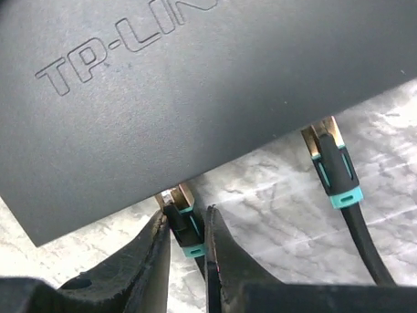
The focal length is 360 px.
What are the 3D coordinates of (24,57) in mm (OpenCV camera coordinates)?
(-59, -31, 114)

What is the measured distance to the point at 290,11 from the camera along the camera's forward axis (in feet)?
0.336

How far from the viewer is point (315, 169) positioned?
0.128m

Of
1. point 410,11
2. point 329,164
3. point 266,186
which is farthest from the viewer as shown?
point 266,186

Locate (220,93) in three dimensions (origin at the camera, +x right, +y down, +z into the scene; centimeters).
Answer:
(0.4, -1.9, 11.0)

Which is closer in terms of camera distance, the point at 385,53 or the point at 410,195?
the point at 385,53

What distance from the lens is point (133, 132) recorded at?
0.116 m

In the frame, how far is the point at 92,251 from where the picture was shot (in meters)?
0.166

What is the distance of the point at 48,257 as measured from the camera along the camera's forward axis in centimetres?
17.0

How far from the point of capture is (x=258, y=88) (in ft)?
0.356

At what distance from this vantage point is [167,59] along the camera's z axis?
10.8cm

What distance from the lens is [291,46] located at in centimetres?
10.5

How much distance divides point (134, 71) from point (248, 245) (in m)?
0.087

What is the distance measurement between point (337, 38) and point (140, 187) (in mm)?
76

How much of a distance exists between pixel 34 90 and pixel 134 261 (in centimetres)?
6.8

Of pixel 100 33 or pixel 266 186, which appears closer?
pixel 100 33

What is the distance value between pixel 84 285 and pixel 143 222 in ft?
0.286
